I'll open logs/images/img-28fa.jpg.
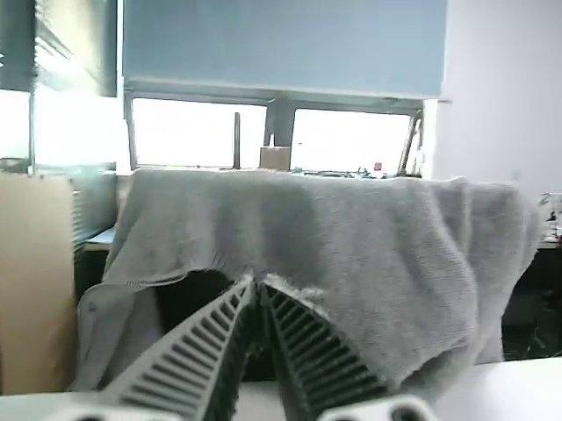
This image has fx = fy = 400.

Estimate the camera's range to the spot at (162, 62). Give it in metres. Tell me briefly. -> Roughly 2.27 m from the viewpoint.
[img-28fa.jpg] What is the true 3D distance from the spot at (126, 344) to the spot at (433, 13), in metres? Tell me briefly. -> 2.61 m or so.
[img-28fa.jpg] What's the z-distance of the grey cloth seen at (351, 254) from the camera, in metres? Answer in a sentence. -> I'd estimate 0.38 m.
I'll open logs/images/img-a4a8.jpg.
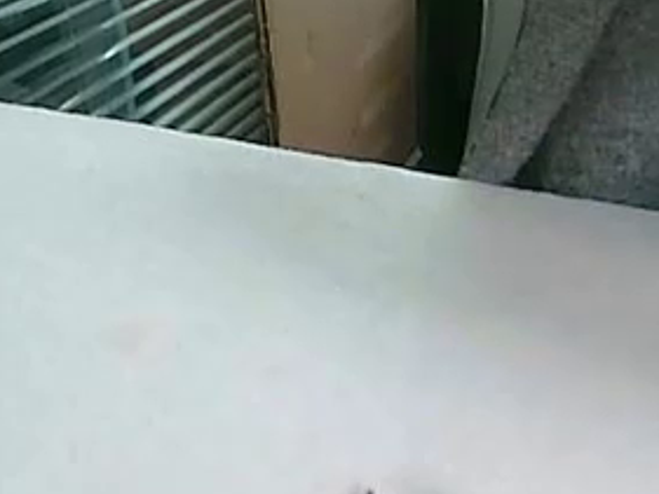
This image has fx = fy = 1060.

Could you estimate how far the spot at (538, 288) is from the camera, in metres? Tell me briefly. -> Maybe 0.41 m.
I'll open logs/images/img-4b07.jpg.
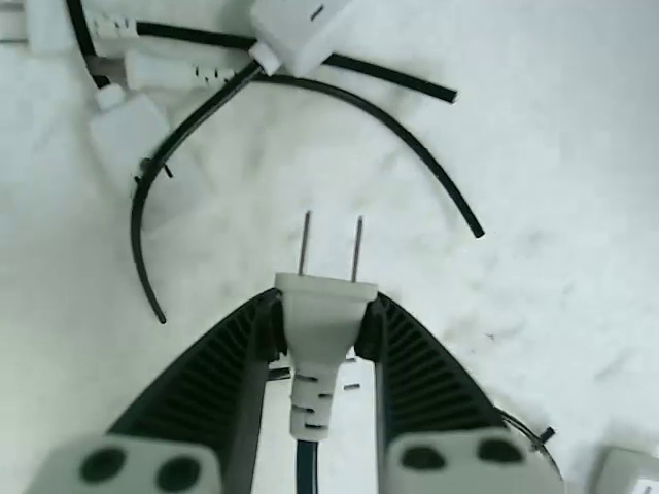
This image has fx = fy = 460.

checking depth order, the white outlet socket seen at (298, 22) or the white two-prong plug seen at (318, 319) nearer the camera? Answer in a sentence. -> The white two-prong plug is nearer the lens.
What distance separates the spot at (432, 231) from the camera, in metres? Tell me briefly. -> About 0.20 m.
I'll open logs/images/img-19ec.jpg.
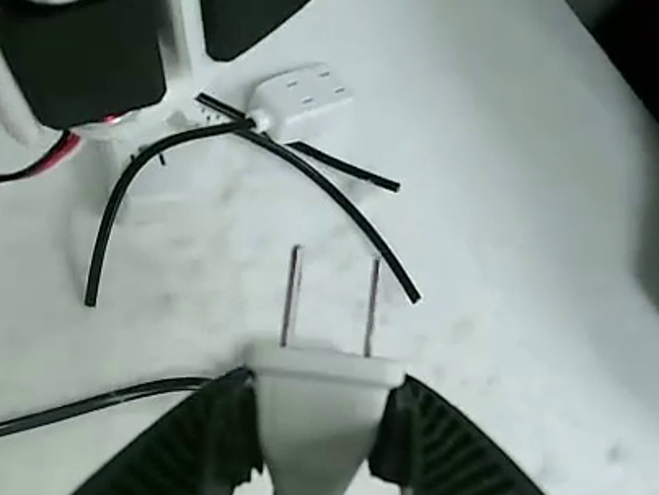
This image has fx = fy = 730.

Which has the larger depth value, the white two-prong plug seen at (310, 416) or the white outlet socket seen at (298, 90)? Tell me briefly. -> Farther: the white outlet socket
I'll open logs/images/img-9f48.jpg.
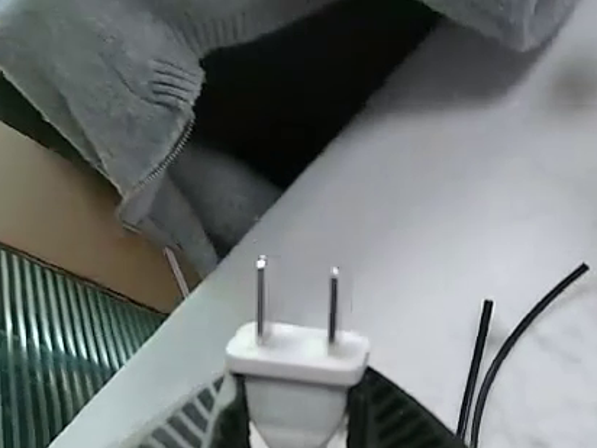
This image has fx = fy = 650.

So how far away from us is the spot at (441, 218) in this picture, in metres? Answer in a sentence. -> The spot at (441, 218) sits about 0.45 m away.
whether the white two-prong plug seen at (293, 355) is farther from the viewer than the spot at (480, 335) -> Nope
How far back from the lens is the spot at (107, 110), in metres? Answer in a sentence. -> The camera is 0.46 m from the spot at (107, 110).
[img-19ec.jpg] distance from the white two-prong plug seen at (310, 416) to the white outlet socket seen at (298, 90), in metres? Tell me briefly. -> Best guess: 0.26 m.
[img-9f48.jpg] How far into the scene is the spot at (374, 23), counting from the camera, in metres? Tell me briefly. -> Depth: 0.49 m.
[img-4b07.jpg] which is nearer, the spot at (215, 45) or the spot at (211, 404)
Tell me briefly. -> Closer: the spot at (211, 404)
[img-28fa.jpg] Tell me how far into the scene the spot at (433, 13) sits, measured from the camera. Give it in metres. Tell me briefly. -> Roughly 2.40 m from the viewpoint.
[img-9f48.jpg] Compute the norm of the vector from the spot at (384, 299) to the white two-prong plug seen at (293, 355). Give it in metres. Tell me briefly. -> Somewhere around 0.33 m.
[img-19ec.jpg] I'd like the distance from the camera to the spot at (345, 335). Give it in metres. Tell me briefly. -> Looks like 0.32 m.
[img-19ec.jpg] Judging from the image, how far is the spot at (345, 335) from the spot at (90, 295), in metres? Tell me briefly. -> Around 0.11 m, point to point.
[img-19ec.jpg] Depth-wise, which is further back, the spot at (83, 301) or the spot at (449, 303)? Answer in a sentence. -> The spot at (449, 303) is further.
